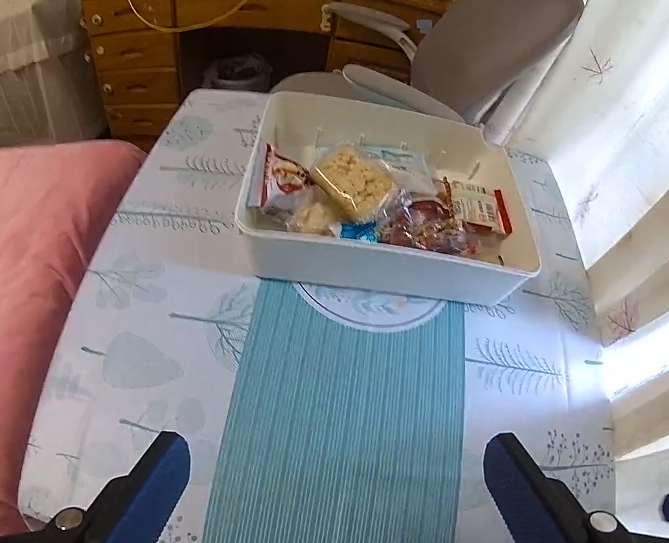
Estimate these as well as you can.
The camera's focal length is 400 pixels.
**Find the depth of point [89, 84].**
~1.191 metres.

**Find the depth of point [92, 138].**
~1.344 metres.

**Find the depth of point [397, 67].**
~1.131 metres.

